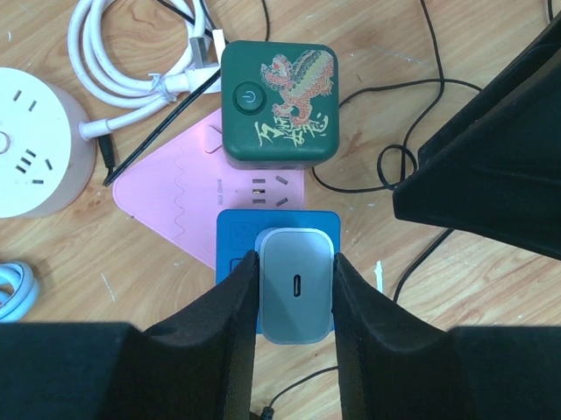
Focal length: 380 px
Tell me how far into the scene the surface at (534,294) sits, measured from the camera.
251 mm
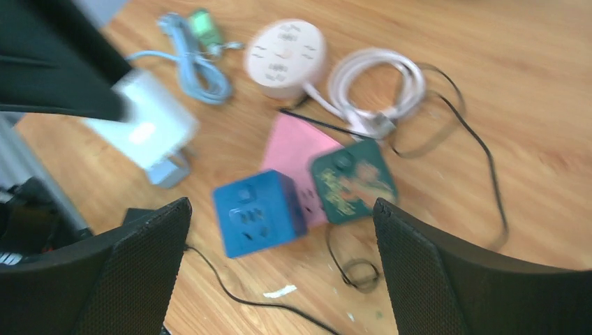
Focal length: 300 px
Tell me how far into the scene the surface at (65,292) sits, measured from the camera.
68 mm
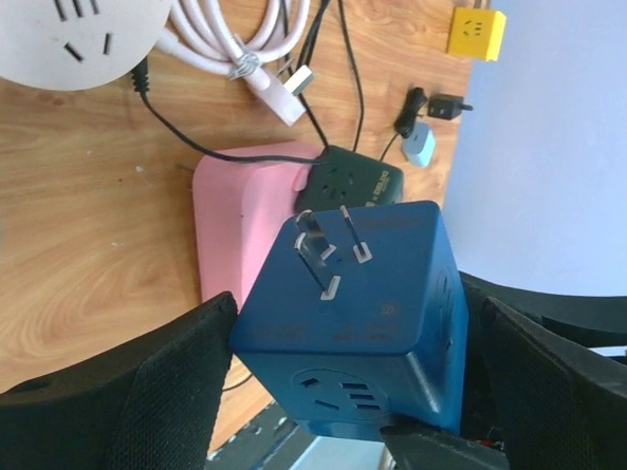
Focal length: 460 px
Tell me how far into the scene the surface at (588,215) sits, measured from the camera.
739 mm
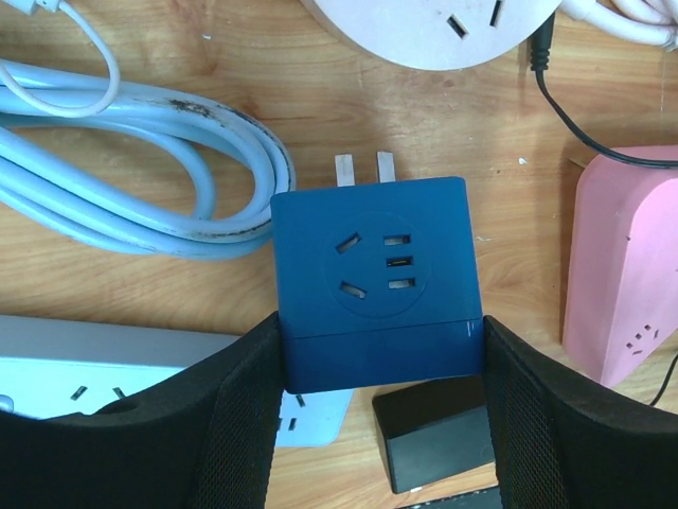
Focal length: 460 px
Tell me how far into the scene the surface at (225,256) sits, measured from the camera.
158 mm
